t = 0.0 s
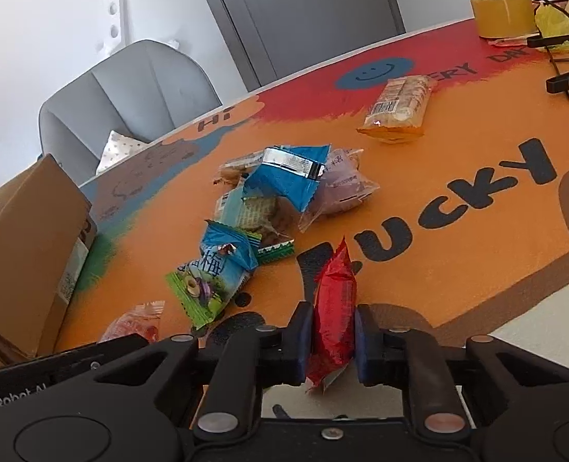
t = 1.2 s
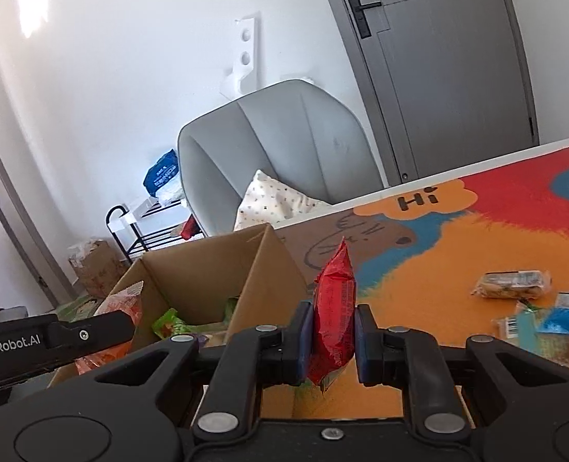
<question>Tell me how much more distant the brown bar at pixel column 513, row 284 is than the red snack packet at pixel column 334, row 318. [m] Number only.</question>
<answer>0.140</answer>
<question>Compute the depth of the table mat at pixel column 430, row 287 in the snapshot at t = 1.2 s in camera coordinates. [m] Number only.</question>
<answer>0.332</answer>
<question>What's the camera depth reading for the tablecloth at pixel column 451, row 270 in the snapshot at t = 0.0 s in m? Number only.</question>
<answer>0.172</answer>
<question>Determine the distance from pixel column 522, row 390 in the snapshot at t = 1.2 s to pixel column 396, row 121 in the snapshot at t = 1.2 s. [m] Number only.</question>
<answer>1.938</answer>
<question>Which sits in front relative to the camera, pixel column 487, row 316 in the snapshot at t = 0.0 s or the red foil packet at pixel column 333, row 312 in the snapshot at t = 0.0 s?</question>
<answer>red foil packet at pixel column 333, row 312 in the snapshot at t = 0.0 s</answer>
